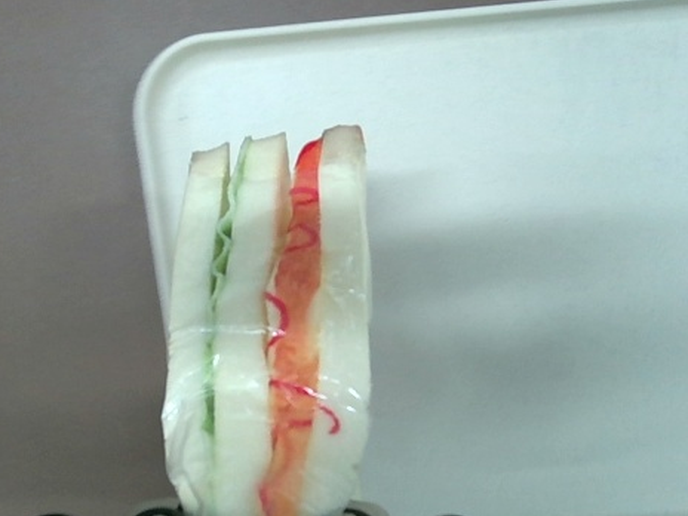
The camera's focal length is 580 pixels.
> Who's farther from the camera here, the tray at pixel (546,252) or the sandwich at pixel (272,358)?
tray
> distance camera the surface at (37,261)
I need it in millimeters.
265
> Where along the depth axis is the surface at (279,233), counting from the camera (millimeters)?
150
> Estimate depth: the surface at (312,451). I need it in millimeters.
123
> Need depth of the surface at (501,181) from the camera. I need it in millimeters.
265
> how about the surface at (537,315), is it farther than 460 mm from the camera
Nope
